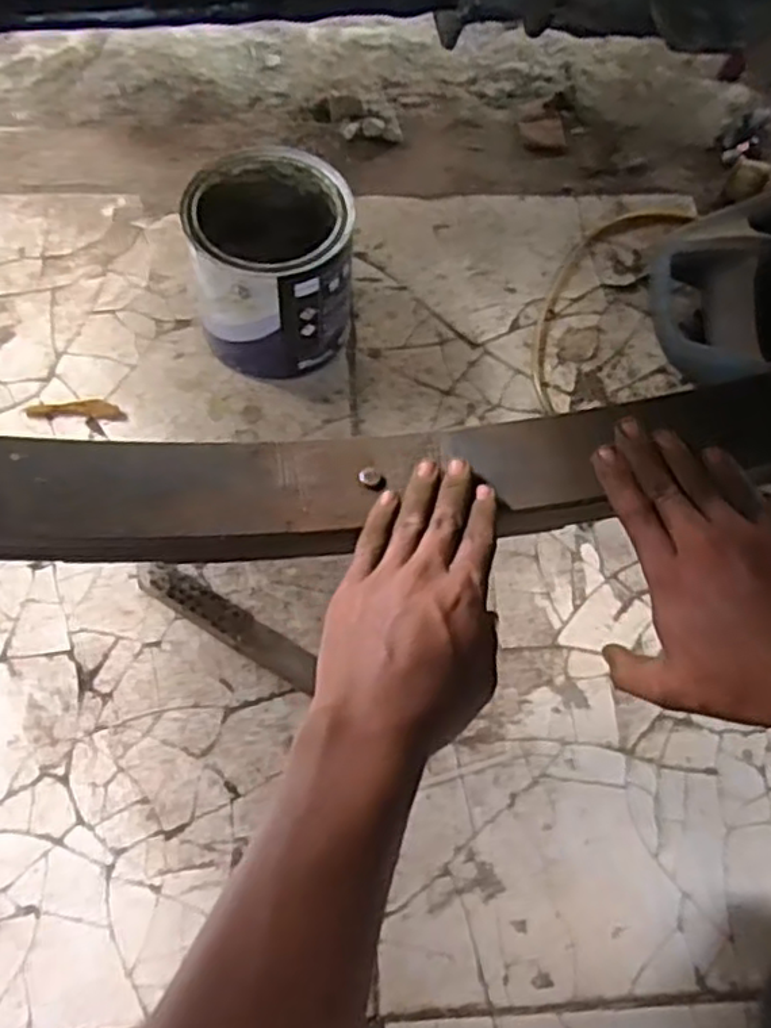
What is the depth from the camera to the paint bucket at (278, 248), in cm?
78.3
